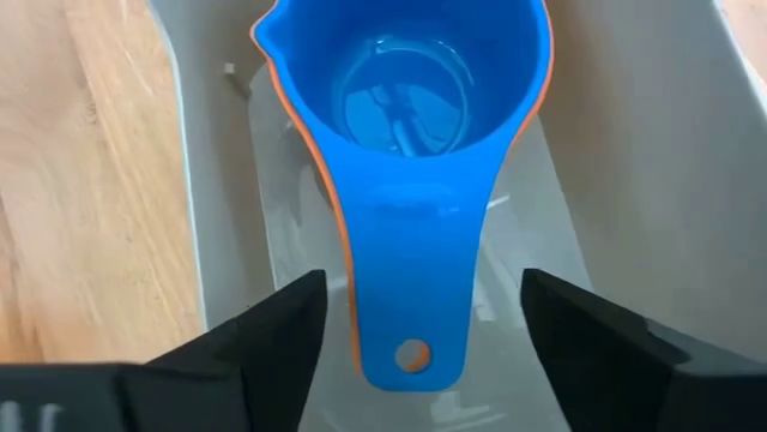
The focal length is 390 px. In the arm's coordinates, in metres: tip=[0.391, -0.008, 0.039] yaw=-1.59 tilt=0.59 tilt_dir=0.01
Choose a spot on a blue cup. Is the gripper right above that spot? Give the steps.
Blue cup: pixel (414, 180)
Spot straight below the gripper: (423, 284)
Gap right in the image ~ -0.004 m
Gap up in the image ~ 0.020 m
Image right, in the arm's axes = (cos(yaw), sin(yaw)) = (cos(-1.59), sin(-1.59)) = (-0.019, -1.000)
Image up, in the arm's axes = (-sin(yaw), cos(yaw)) = (1.000, -0.019)
Move = gap right * image right + gap up * image up = -0.004 * (-0.019, -1.000) + 0.020 * (1.000, -0.019) = (0.020, 0.004) m
New position = tip + move = (0.391, -0.008) + (0.020, 0.004) = (0.411, -0.004) m
Distance to move = sqrt(0.020**2 + 0.004**2) = 0.02040 m
Lined up (within 0.02 m)? 0.02040 >= 0.02, so no
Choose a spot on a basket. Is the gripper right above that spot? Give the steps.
Basket: pixel (217, 180)
Spot straight below the gripper: (423, 284)
Gap right in the image ~ -0.062 m
Gap up in the image ~ 0.031 m
Image right, in the arm's axes = (cos(yaw), sin(yaw)) = (cos(-1.59), sin(-1.59)) = (-0.019, -1.000)
Image up, in the arm's axes = (-sin(yaw), cos(yaw)) = (1.000, -0.019)
Move = gap right * image right + gap up * image up = -0.062 * (-0.019, -1.000) + 0.031 * (1.000, -0.019) = (0.032, 0.061) m
New position = tip + move = (0.391, -0.008) + (0.032, 0.061) = (0.423, 0.053) m
Distance to move = sqrt(0.032**2 + 0.061**2) = 0.069 m
Lined up (within 0.02 m)? 0.069 >= 0.02, so no
